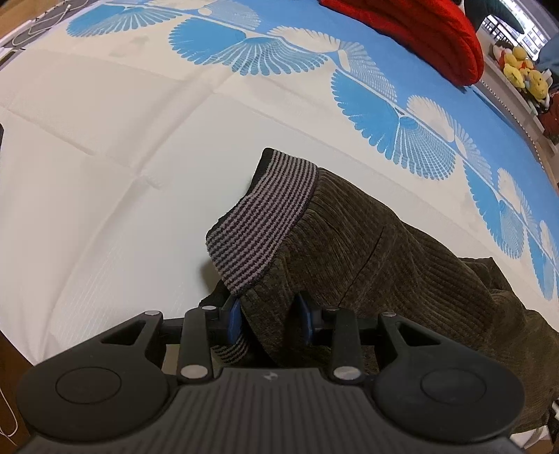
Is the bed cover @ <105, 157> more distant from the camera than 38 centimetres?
No

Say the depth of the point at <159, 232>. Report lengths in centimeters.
20.2 centimetres

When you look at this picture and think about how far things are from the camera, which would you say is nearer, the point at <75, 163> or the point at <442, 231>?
The point at <75, 163>

